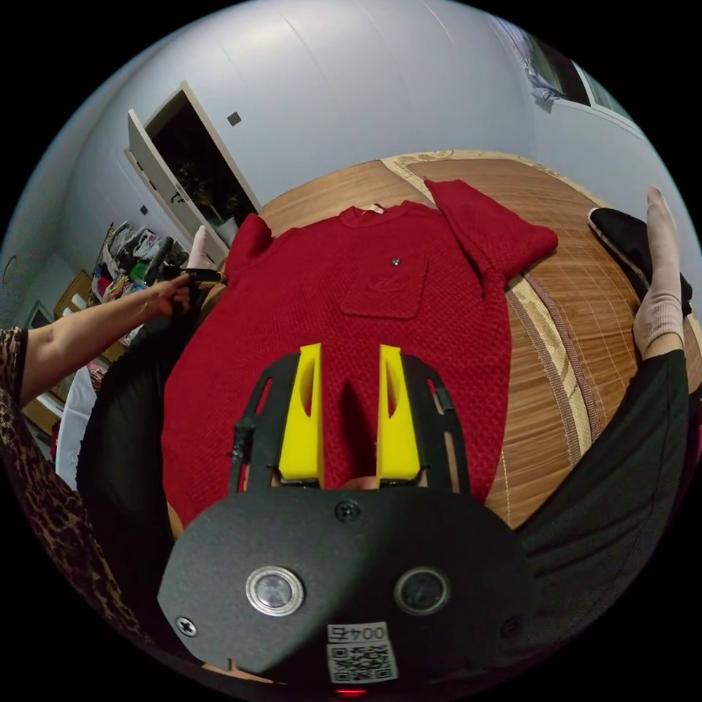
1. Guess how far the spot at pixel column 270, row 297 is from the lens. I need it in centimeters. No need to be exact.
39 cm.
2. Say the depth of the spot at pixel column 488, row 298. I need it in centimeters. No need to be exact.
20 cm.
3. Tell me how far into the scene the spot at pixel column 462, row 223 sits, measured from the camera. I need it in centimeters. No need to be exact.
29 cm.
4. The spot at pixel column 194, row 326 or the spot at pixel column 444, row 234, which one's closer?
The spot at pixel column 444, row 234.
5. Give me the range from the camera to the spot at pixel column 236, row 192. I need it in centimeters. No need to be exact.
236 cm.
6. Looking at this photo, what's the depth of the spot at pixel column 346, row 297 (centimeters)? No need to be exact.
30 cm.
